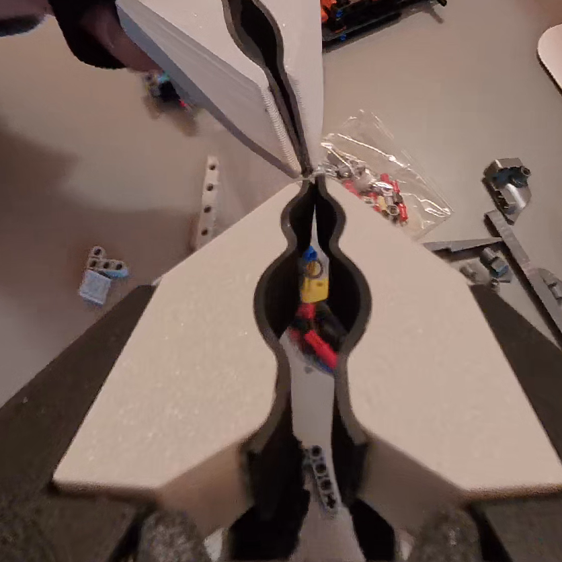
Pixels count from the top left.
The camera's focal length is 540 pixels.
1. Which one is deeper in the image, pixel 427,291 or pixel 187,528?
Pixel 427,291.
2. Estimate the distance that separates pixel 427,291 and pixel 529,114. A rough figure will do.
32 centimetres.
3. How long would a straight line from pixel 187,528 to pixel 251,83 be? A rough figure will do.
11 centimetres.
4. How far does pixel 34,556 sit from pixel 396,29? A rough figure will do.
42 centimetres.
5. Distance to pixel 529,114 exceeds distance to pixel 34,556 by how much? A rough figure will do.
29 centimetres.
